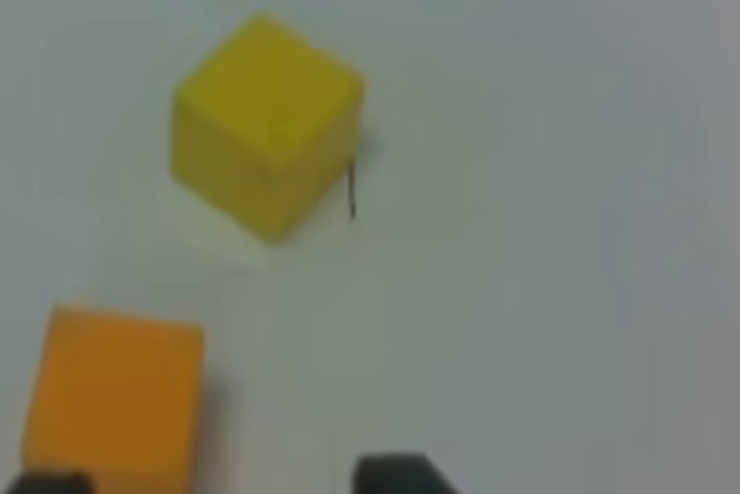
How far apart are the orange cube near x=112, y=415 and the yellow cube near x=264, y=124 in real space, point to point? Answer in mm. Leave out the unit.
97

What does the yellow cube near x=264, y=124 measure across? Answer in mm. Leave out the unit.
54

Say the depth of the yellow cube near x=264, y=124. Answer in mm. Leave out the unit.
409

